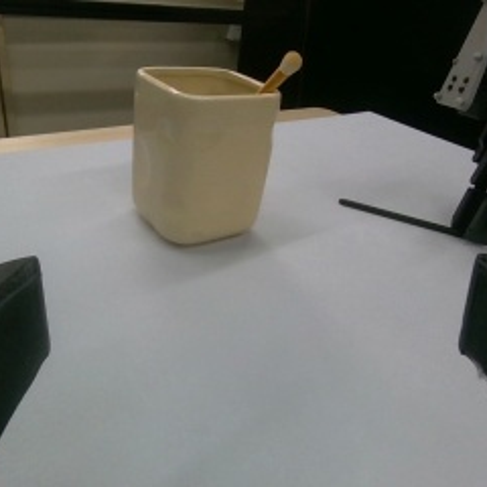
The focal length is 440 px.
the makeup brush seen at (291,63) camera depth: 11.2 in.
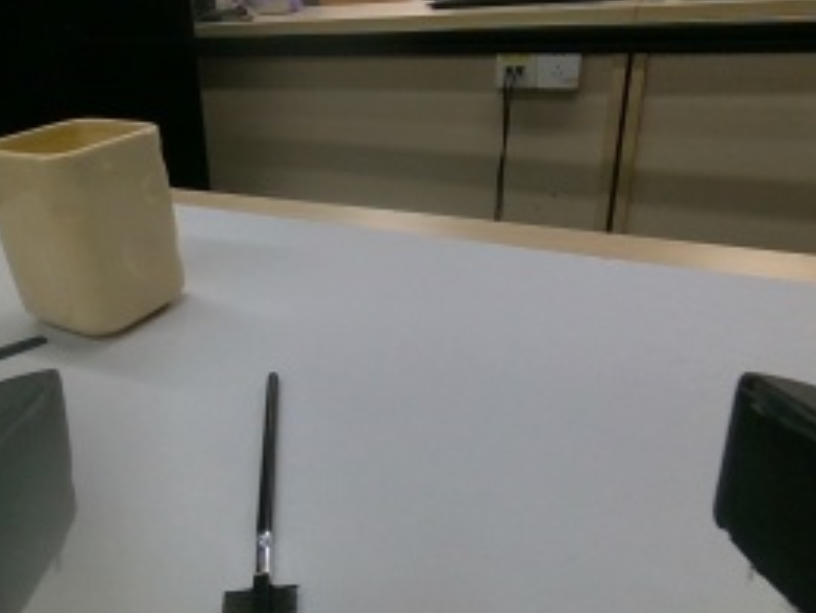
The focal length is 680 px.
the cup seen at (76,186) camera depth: 13.9 in.
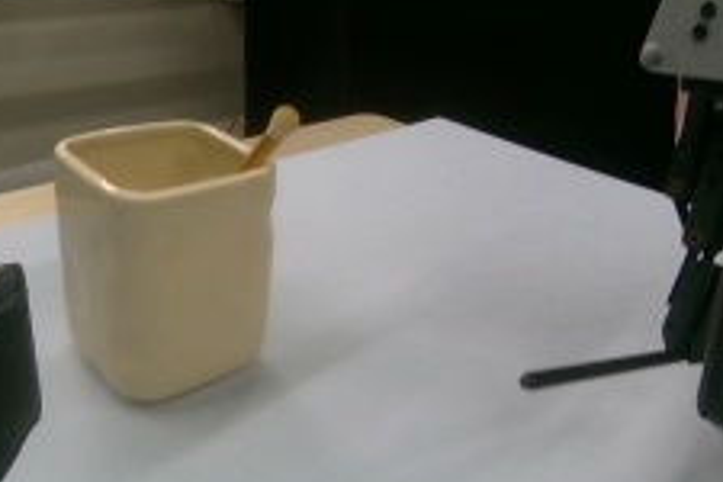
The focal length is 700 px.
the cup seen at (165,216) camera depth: 11.0 in.
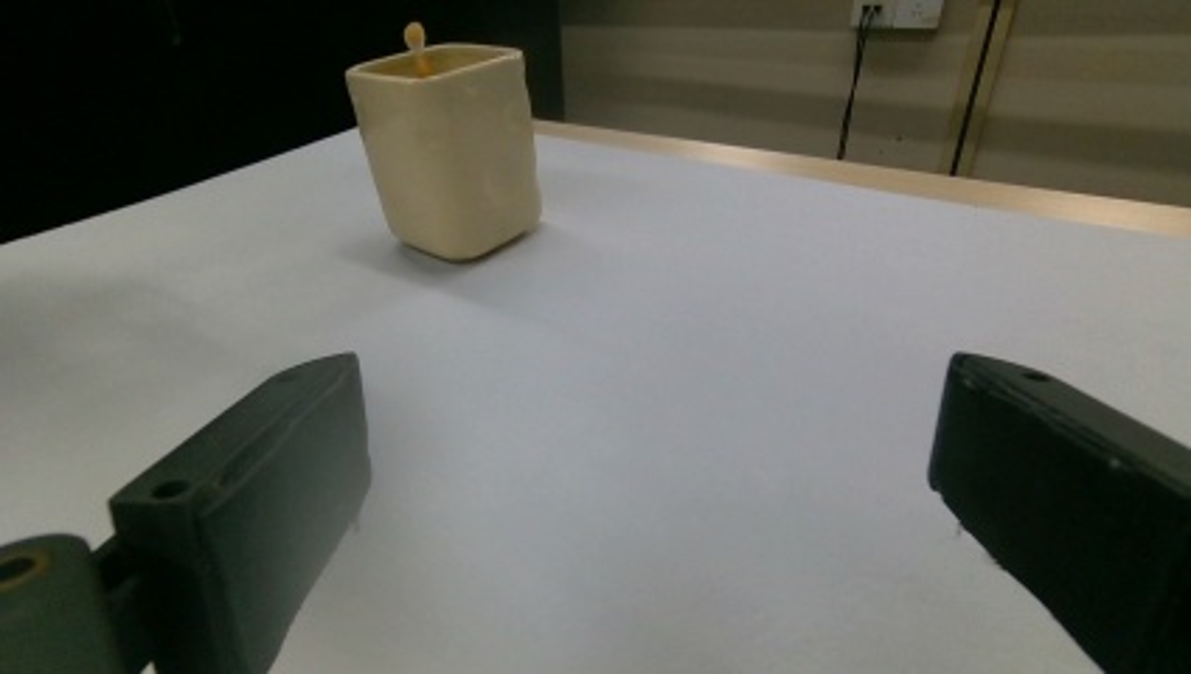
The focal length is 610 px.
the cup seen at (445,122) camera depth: 12.7 in.
